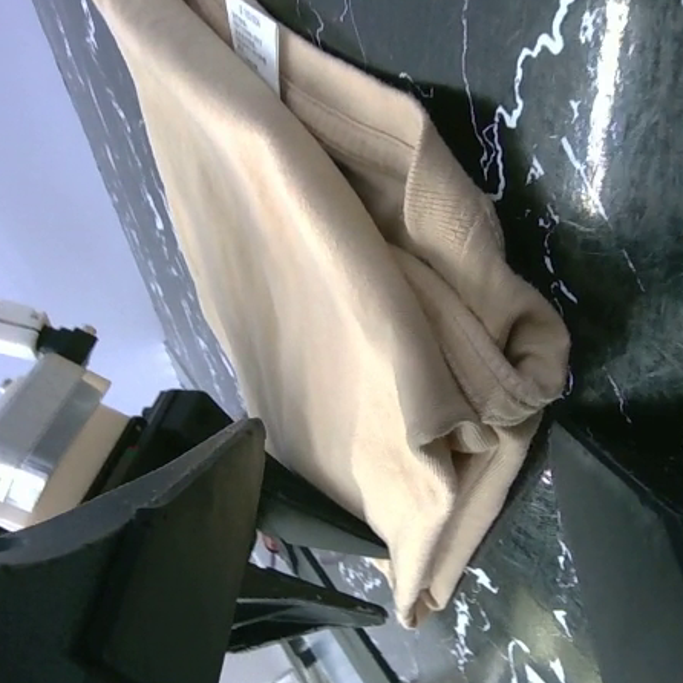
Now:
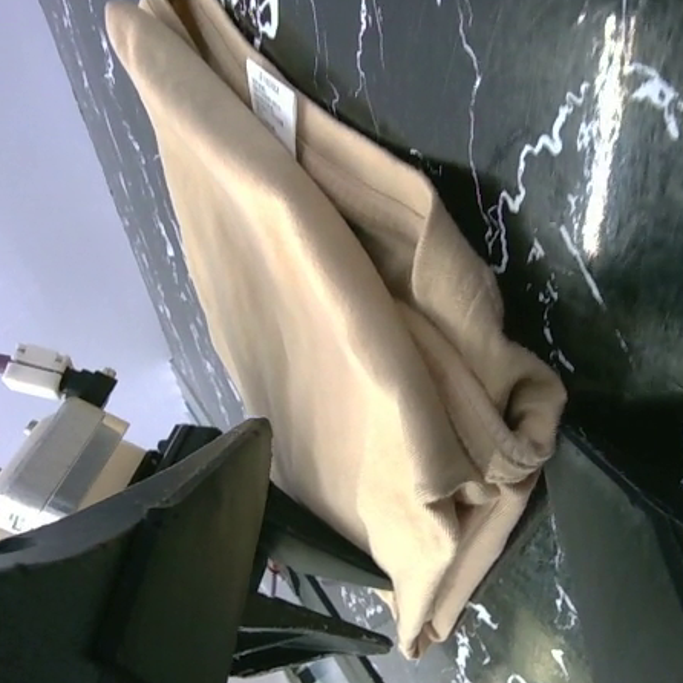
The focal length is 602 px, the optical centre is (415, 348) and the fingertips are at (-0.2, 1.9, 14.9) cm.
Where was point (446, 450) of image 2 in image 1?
[441, 388]
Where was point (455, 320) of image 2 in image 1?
[451, 252]
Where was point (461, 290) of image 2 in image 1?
[458, 217]
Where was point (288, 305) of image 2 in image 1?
[276, 255]
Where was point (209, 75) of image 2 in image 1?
[187, 14]
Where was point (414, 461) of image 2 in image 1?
[407, 406]
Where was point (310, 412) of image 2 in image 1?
[301, 371]
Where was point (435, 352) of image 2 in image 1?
[430, 291]
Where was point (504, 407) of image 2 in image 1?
[504, 344]
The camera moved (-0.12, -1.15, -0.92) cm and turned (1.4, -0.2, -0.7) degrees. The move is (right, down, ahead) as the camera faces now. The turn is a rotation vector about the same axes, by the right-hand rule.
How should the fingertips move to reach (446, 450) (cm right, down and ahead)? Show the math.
Same point in image 1: (441, 388)
Lens distortion: small
Corrected for the turn = (441, 388) rotated by (-1.4, 0.2, 0.7) degrees = (443, 403)
Parallax in y = 403 − 450 = -47 px
Pixels from centre = 403 − 348 = 55 px
Depth = (focal length × move down − pixels from centre × move ahead) ÷ parallax = (602 × (-1.15) − 55 × (-0.92)) ÷ (-47) = (-692.3 − (-50.6)) ÷ (-47) = -641.7 ÷ (-47) = 13.7 cm
Right of the camera = (x − centre x) × depth ÷ focal length = (446 − 415) × 13.7 ÷ 602 = 0.7 cm
Down from the camera = (y − centre y) × depth ÷ focal length = (450 − 348) × 13.7 ÷ 602 = 2.3 cm
From the fingertips = (right, down, depth) − fingertips = (0.7, 2.3, 13.7) − (-0.2, 1.9, 14.9) = (0.9, 0.4, -1.2) cm
Would closing now pinch that exact spot? yes
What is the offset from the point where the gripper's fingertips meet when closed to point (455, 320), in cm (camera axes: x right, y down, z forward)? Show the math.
Same point in image 1: (451, 252)
Lens distortion: small
Corrected for the turn = (451, 252) rotated by (-1.4, 0.2, 0.7) degrees = (454, 267)
Parallax in y = 267 − 320 = -53 px
Pixels from centre = 267 − 348 = -81 px
Depth = (focal length × move down − pixels from centre × move ahead) ÷ parallax = (602 × (-1.15) − (-81) × (-0.92)) ÷ (-53) = (-692.3 − 74.52) ÷ (-53) = -766.82 ÷ (-53) = 14.5 cm
Right of the camera = (x − centre x) × depth ÷ focal length = (455 − 415) × 14.5 ÷ 602 = 1.0 cm
Down from the camera = (y − centre y) × depth ÷ focal length = (320 − 348) × 14.5 ÷ 602 = -0.7 cm
From the fingertips = (right, down, depth) − fingertips = (1.0, -0.7, 14.5) − (-0.2, 1.9, 14.9) = (1.2, -2.6, -0.4) cm
Would closing now pinch that exact spot? no
